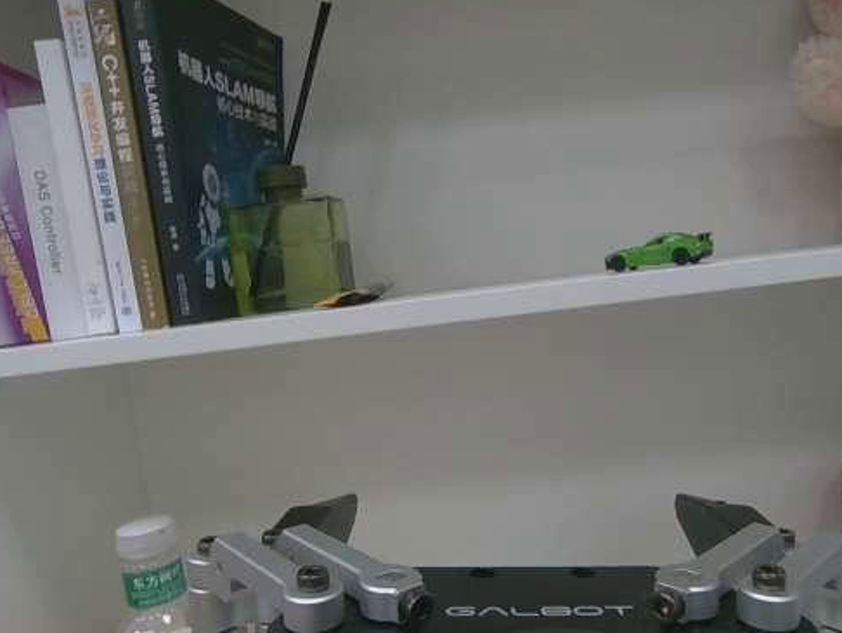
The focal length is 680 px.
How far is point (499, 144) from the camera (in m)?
0.670
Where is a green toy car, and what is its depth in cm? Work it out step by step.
Location: (659, 250)
Opposite edges: (606, 257), (712, 245)
Span in pixels = √((712 − 606)² + (257 − 245)²) = 107 px
True span ≈ 8.0 cm
Distance = focal length × true span ÷ span in pixels = 680 × 8.0 ÷ 107 = 50.8 cm
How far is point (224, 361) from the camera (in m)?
0.688
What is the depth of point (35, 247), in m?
0.495
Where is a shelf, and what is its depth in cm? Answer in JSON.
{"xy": [446, 299], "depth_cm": 44.9}
